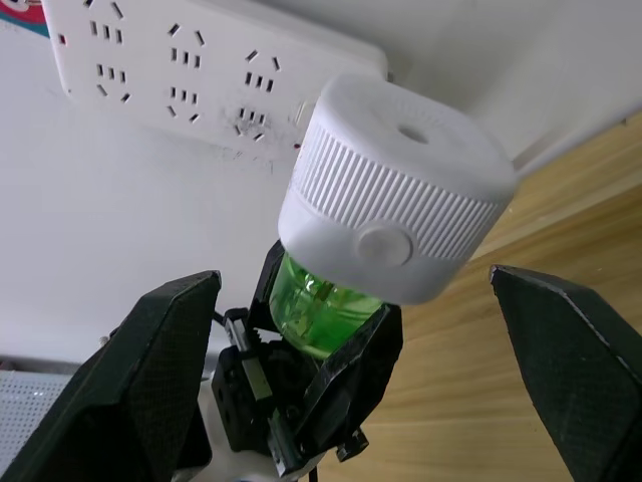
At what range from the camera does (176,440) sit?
0.246ft

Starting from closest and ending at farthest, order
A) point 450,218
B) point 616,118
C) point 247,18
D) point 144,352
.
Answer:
point 144,352
point 450,218
point 247,18
point 616,118

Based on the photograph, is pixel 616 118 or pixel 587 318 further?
pixel 616 118

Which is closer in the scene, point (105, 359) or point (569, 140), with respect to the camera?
point (105, 359)

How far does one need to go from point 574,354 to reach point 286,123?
0.194m

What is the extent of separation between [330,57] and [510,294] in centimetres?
15.4

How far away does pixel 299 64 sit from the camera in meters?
0.200

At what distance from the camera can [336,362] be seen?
13.5 centimetres

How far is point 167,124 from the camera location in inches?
9.29

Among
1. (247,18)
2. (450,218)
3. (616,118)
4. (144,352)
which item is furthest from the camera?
(616,118)

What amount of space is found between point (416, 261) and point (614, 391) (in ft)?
0.145

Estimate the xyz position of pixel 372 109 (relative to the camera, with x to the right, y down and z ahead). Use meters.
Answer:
(0.012, -0.031, 0.092)

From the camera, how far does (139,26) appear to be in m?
0.190

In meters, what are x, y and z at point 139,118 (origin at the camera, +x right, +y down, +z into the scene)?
(-0.109, -0.073, 0.233)

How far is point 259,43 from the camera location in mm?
193

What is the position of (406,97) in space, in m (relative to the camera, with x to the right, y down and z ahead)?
(0.024, -0.039, 0.106)

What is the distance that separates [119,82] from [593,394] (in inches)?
9.70

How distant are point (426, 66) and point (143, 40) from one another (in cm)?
17.2

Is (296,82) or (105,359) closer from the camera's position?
(105,359)

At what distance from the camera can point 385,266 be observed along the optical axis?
9.3 centimetres

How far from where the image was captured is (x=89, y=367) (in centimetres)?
6.4

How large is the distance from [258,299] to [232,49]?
0.127 m

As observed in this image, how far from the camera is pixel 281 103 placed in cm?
21.8
